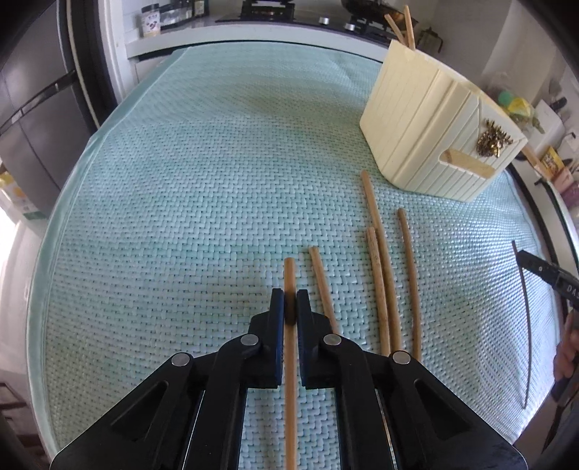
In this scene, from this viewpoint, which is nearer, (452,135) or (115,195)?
(452,135)

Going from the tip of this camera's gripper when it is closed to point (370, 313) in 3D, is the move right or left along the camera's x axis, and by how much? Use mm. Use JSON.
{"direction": "right", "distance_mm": 56}

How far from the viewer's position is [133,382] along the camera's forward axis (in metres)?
0.094

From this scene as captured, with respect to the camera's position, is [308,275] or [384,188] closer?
[308,275]

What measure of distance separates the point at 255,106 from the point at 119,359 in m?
0.282

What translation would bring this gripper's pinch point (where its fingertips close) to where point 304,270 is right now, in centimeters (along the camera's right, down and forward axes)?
(1.1, -1.4, 1.6)

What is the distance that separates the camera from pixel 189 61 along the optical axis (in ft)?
1.038

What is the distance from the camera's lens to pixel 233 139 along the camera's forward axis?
0.199m

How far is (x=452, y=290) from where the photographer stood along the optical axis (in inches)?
6.00

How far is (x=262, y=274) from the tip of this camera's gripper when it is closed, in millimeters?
23

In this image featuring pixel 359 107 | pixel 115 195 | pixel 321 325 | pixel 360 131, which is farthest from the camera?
pixel 359 107

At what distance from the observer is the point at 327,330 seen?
8.6 cm

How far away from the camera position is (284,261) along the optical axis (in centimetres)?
14.3

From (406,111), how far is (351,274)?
0.492ft

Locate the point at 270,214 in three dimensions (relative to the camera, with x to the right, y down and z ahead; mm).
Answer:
(-13, -18, 163)

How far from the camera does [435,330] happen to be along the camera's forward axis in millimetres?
134

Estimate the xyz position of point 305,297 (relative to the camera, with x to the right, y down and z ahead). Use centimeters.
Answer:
(0.9, 2.9, 11.1)

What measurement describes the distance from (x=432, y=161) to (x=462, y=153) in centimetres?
3.0

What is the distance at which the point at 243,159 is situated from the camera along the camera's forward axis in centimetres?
18.6

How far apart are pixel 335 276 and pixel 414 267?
0.222 ft

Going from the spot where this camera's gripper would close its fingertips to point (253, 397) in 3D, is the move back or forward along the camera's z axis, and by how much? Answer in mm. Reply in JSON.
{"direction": "back", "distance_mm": 26}

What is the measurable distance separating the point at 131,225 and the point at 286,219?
0.122 metres

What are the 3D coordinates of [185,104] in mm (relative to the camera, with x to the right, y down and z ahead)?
(-131, -173, 226)

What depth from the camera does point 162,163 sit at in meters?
0.175

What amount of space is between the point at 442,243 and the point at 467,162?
0.259 ft

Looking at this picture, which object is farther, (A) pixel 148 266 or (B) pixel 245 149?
(B) pixel 245 149

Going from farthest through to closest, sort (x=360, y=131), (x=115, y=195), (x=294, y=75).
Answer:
(x=294, y=75) → (x=360, y=131) → (x=115, y=195)
